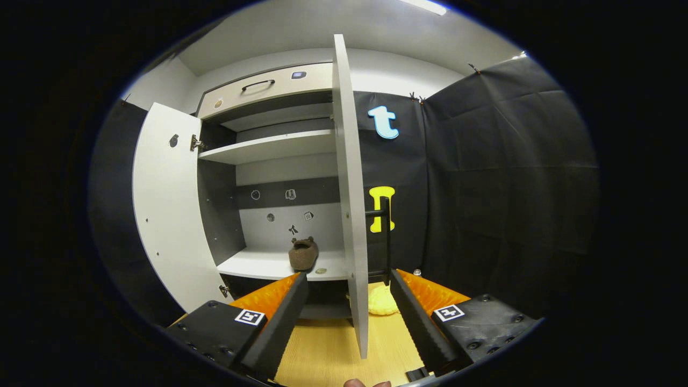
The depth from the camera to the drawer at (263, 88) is 383 mm.
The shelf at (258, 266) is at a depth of 509 mm.
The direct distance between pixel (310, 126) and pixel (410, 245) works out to 1043 mm.
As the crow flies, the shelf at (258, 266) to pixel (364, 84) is 1448 mm.
